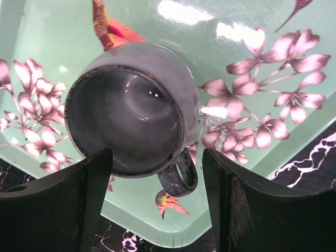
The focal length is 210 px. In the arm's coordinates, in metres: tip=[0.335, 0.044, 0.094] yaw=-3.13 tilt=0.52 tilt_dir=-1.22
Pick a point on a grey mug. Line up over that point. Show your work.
Grey mug: at (131, 105)
Going straight down, the gripper lands at: (161, 141)
Gap right in the picture ≈ -0.032 m
Gap up in the picture ≈ 0.020 m
Picture right, in the arm's axes = (cos(yaw), sin(yaw)) = (cos(-3.13), sin(-3.13)) = (-1.000, -0.012)
Picture up, in the arm's axes = (-sin(yaw), cos(yaw)) = (0.012, -1.000)
Move = gap right × picture right + gap up × picture up = -0.032 × (-1.000, -0.012) + 0.020 × (0.012, -1.000) = (0.032, -0.020) m
Target = tip + move = (0.335, 0.044) + (0.032, -0.020) = (0.367, 0.024) m
Length of the move = √(0.032² + (-0.020)²) = 0.038 m
Lined up before the move (within 0.02 m)? 0.038 ≥ 0.02, so no
